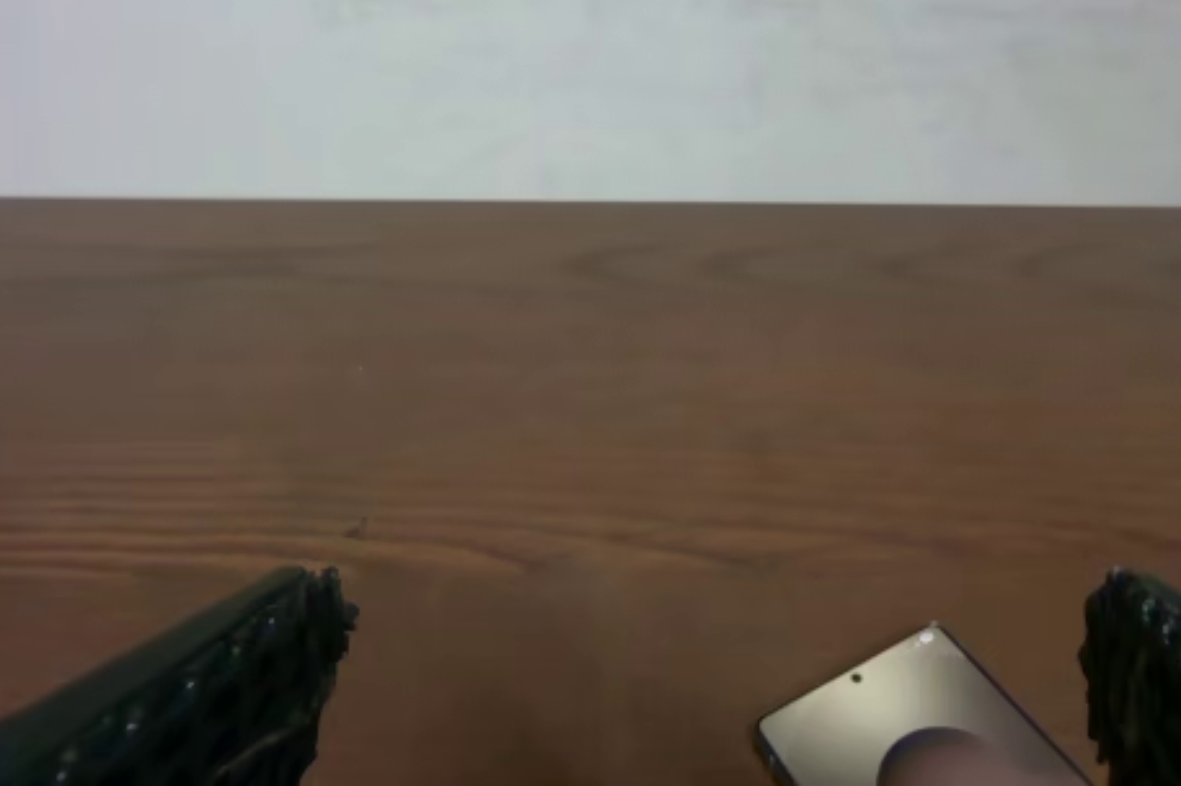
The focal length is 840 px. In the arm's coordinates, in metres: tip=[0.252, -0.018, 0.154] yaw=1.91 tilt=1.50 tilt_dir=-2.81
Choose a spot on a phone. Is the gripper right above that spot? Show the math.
Phone: pixel (913, 722)
Spot straight below the gripper: below the picture
Offset right in the picture ≈ 0.068 m
Offset up in the picture ≈ 0.094 m
Picture right, in the arm's axes = (cos(yaw), sin(yaw)) = (cos(1.91), sin(1.91)) = (-0.333, 0.943)
Picture up, in the arm's axes = (-sin(yaw), cos(yaw)) = (-0.943, -0.333)
Move = offset right * picture right + offset up * picture up = 0.068 * (-0.333, 0.943) + 0.094 * (-0.943, -0.333) = (-0.111, 0.033) m
Goal = tip + move = (0.252, -0.018) + (-0.111, 0.033) = (0.141, 0.015) m
Length of the move = sqrt((-0.111)^2 + 0.033^2) = 0.116 m
Lined up (within 0.02 m)? 0.116 >= 0.02, so no
